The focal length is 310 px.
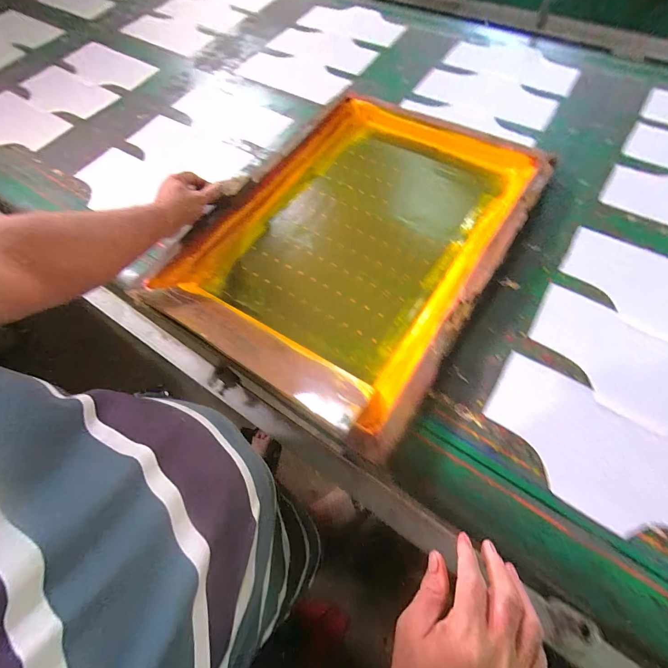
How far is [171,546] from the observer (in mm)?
223

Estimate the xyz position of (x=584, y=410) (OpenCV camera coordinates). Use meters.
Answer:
(0.377, 0.115, 0.462)

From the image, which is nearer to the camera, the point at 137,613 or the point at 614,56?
the point at 137,613

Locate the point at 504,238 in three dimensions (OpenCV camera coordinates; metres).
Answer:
(0.292, -0.163, 0.531)

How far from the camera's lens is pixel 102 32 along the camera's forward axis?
1241 mm

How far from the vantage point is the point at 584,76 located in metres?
0.86

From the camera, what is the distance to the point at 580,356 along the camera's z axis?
19.40 inches

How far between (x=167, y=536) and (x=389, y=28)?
5.092 ft

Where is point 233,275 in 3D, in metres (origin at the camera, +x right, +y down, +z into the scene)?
(-0.193, -0.112, 0.608)

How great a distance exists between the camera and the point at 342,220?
2.140ft

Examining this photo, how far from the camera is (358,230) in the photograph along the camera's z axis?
63.3 cm

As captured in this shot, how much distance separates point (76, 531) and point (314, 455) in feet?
1.07

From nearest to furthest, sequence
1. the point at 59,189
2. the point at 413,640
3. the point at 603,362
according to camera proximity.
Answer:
the point at 413,640 < the point at 603,362 < the point at 59,189

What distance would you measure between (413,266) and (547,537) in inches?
18.02

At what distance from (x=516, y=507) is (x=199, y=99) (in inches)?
47.93

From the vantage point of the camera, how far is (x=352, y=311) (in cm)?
55.7

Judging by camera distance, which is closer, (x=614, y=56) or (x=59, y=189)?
(x=59, y=189)

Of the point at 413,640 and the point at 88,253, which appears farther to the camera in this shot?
the point at 88,253

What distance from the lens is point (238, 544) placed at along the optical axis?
0.29 m

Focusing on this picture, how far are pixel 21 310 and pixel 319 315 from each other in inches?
14.97

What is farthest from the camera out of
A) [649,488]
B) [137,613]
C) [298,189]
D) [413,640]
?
[298,189]

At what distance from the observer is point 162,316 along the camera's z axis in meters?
0.48

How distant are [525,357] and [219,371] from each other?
479 mm
